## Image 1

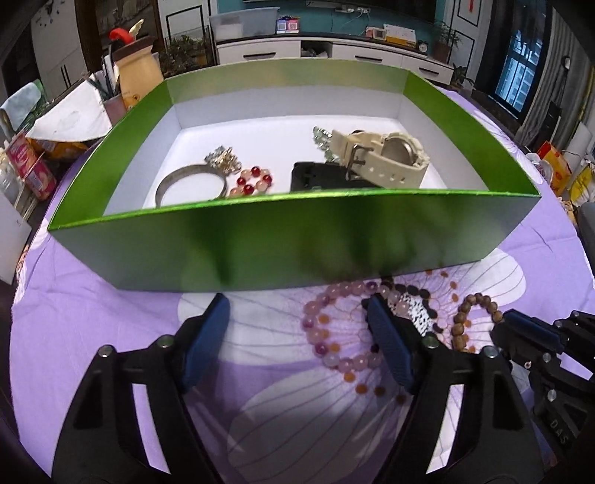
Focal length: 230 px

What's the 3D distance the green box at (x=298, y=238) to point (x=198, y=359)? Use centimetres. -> 6.1 cm
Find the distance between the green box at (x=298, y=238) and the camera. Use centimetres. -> 8.5 cm
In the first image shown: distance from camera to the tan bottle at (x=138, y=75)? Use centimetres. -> 19.7 cm
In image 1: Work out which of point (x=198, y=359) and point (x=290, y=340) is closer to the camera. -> Point (x=198, y=359)
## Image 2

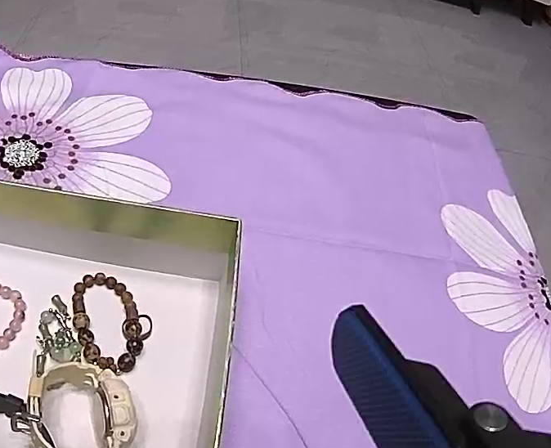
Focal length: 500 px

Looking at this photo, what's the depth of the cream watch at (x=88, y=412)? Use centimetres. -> 28.1 cm
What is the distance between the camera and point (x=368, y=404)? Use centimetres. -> 10.6 cm
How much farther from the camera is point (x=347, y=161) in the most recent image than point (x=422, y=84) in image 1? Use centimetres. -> 30.5 cm
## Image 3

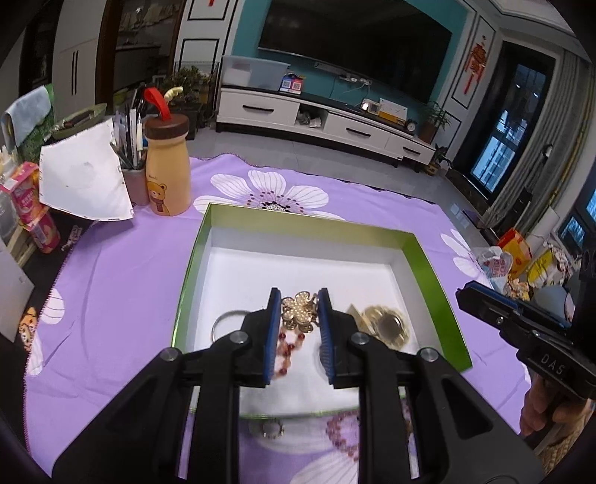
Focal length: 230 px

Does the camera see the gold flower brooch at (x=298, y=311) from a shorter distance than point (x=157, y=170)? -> Yes
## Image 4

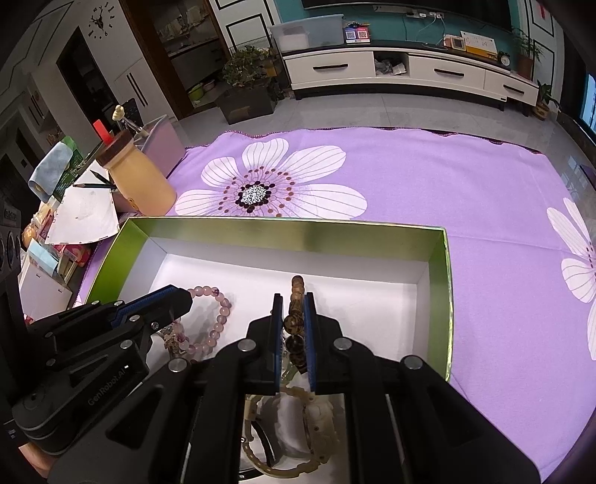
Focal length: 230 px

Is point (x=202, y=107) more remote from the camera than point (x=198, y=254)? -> Yes
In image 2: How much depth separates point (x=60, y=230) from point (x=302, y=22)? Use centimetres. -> 121.9 cm
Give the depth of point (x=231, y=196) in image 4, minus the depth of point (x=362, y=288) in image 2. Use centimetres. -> -10.9 cm
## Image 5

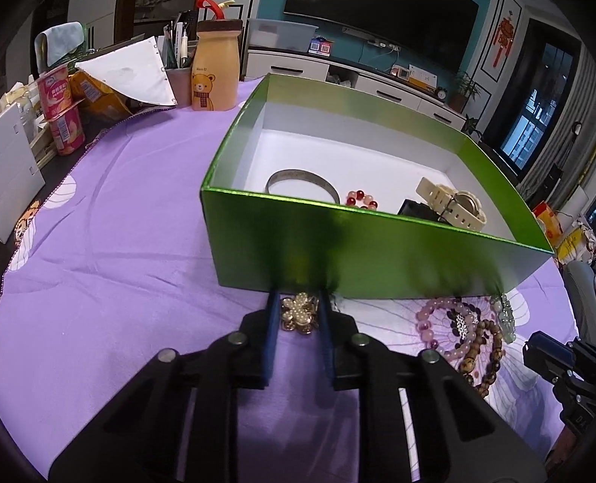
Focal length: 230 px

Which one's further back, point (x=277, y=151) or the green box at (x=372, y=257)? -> Point (x=277, y=151)
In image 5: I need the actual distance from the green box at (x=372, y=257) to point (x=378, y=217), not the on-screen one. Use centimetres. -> 2.7 cm
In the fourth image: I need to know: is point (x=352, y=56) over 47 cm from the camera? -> Yes
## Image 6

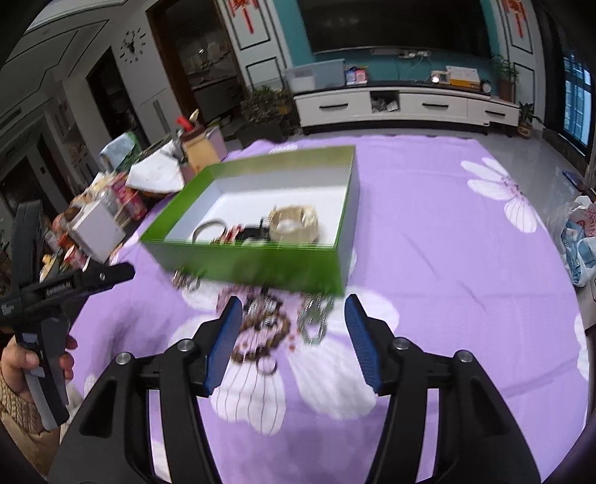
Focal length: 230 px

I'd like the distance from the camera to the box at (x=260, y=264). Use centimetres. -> 22.0 cm
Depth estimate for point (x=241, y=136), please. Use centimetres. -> 178.0 cm
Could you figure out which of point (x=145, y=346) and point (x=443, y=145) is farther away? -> Point (x=443, y=145)
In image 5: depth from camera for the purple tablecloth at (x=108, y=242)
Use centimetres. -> 12.6 cm
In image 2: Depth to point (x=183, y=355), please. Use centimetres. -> 32.2 cm
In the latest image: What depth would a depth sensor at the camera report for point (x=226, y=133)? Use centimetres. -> 287.3 cm
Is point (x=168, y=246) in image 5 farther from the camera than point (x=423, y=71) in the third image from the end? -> No
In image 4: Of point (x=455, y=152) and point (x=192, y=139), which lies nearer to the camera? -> Point (x=455, y=152)
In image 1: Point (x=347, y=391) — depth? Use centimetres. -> 9.5 cm
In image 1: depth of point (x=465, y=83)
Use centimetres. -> 159.5 cm
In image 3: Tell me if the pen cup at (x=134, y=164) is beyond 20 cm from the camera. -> Yes
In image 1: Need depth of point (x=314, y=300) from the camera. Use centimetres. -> 12.4 cm
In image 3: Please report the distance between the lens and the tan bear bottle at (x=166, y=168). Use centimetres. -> 25.7 cm
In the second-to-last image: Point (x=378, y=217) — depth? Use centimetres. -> 8.2 cm
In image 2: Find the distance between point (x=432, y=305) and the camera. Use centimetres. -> 39.8 cm
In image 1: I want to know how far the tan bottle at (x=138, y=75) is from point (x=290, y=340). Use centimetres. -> 36.3 cm
